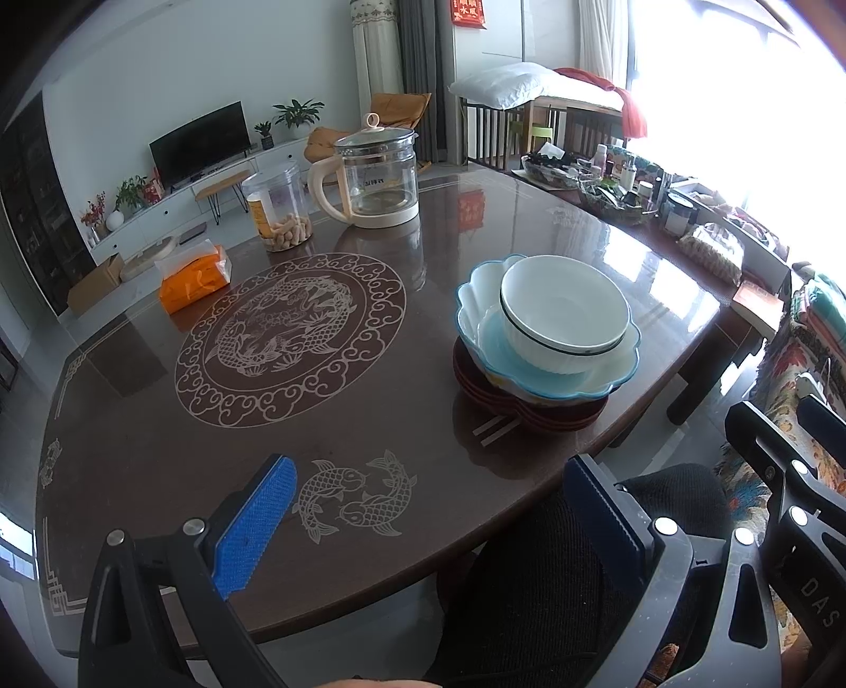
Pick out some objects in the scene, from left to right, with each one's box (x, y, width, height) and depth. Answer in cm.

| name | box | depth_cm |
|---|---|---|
| orange tissue pack | [156, 240, 75, 74] | 46.0 |
| wooden stool | [195, 169, 59, 56] | 185.8 |
| clear plastic jar | [242, 161, 70, 91] | 48.6 |
| green potted plant | [254, 121, 20, 29] | 197.3 |
| green potted plant | [273, 99, 52, 40] | 202.5 |
| brown leather chair | [304, 93, 127, 70] | 179.9 |
| glass kettle | [308, 113, 111, 115] | 49.7 |
| dark red plate | [453, 337, 155, 96] | 27.9 |
| white bowl | [456, 255, 184, 151] | 28.5 |
| white bowl | [500, 256, 130, 113] | 27.9 |

